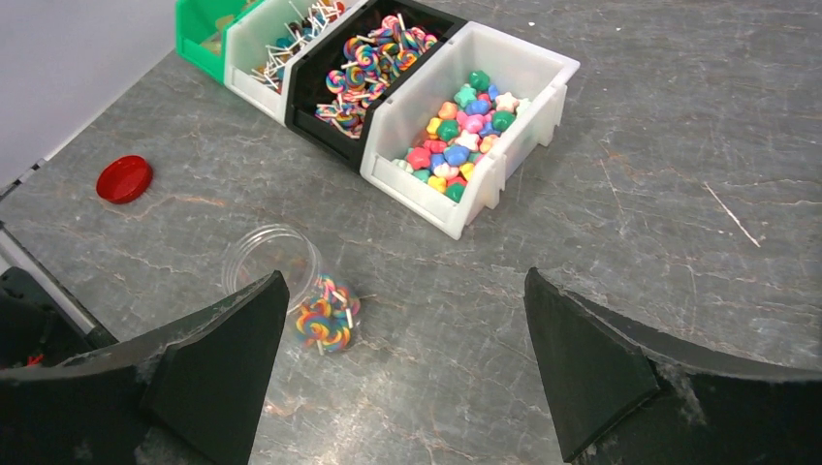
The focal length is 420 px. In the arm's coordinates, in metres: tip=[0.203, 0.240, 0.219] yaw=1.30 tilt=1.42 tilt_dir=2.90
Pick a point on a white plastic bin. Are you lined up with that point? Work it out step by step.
White plastic bin: at (529, 72)
Where the gripper would land, going straight down: (458, 387)
Offset right in the image ≈ 0.090 m
Offset up in the image ≈ 0.269 m
Image right, in the arm's axes = (cos(yaw), sin(yaw)) = (cos(1.30), sin(1.30)) = (0.267, 0.964)
Image up, in the arm's axes = (-sin(yaw), cos(yaw)) = (-0.964, 0.267)
Move = offset right × image right + offset up × image up = 0.090 × (0.267, 0.964) + 0.269 × (-0.964, 0.267) = (-0.235, 0.159) m
New position = tip + move = (0.203, 0.240) + (-0.235, 0.159) = (-0.032, 0.399) m
Length of the move = √((-0.235)² + 0.159²) = 0.284 m
Lined up (within 0.02 m)? 0.284 ≥ 0.02, so no
